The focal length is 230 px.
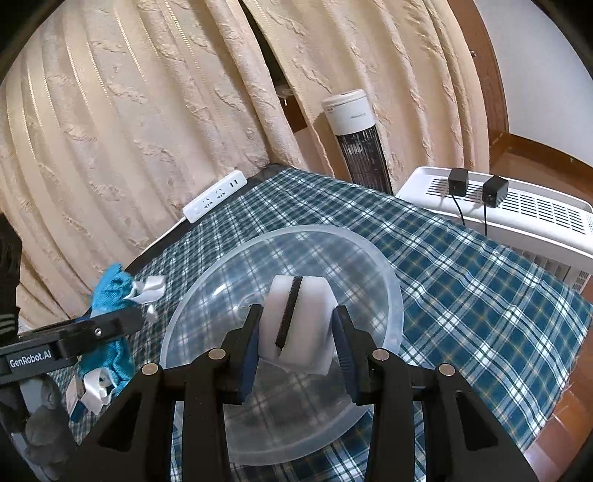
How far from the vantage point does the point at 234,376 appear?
6.8 centimetres

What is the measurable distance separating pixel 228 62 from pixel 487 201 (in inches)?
26.78

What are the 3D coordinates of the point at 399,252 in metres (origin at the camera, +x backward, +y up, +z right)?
(-0.200, -0.001, 0.096)

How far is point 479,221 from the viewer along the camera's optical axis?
12.76 inches

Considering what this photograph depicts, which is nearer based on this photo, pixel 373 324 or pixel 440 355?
pixel 440 355

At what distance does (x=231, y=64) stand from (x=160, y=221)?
46.6cm

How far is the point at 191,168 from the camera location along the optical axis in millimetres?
522

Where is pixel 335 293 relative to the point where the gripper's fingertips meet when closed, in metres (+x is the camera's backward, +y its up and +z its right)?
(-0.074, -0.002, 0.034)

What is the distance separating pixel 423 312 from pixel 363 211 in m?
0.154

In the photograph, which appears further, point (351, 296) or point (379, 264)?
point (351, 296)

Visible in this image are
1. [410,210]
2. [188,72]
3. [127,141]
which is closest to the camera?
[410,210]

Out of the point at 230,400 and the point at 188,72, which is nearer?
the point at 230,400

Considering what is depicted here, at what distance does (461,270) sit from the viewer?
152 mm

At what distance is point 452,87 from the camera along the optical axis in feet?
1.809

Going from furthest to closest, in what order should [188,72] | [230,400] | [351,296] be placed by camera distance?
[188,72] → [351,296] → [230,400]

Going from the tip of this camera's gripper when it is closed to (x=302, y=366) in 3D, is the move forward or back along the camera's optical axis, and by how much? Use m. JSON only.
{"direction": "back", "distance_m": 0.038}

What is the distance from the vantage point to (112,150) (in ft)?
1.284

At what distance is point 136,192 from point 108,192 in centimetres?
8.4

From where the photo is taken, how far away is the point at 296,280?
0.358ft

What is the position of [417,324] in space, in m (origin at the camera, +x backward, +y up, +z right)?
(-0.144, -0.053, 0.088)

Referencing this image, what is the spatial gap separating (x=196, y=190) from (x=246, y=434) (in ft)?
1.874

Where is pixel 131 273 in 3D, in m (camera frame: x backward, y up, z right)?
(-0.514, -0.062, -0.463)

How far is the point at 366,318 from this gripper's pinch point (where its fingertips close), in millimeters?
69

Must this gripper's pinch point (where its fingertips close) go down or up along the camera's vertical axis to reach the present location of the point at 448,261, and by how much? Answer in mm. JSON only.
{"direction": "up", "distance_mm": 28}

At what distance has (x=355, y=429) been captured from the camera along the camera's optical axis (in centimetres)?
10.9

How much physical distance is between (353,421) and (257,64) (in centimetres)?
62.6

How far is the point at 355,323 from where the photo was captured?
0.171 m
